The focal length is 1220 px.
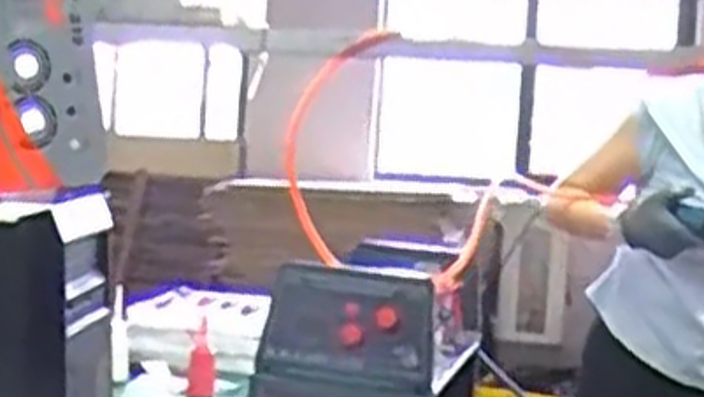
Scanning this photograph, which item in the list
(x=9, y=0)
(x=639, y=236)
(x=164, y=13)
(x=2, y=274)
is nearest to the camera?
(x=9, y=0)

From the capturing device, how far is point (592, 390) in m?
2.100

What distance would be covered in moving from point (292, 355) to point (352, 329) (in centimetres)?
7.2

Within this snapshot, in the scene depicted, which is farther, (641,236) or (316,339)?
(641,236)

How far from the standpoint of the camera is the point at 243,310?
2286 mm

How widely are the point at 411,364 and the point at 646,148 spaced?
780mm

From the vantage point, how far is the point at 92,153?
0.767 metres

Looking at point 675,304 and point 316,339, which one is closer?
point 316,339

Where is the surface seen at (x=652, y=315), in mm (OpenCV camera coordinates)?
(465, 181, 1941)

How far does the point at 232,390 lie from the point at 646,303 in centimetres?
66.4

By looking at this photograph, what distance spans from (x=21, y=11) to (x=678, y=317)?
4.573ft

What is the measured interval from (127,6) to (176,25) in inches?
2.03

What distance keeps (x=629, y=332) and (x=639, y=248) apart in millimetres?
151

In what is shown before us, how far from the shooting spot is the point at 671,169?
1.926 m

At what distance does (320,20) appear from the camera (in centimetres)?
124.2

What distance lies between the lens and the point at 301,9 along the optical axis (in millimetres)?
1221

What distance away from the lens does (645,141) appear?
6.330 ft

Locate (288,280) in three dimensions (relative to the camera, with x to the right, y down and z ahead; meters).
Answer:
(-0.069, 0.088, 1.314)

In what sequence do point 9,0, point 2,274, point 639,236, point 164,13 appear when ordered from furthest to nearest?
point 639,236, point 164,13, point 2,274, point 9,0

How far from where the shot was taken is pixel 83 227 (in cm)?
109.3

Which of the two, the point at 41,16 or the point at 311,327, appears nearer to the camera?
the point at 41,16

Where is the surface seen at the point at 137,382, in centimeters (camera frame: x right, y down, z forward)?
(-34.0, 29.1, 191.8)

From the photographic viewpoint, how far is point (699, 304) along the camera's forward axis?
1.903 m
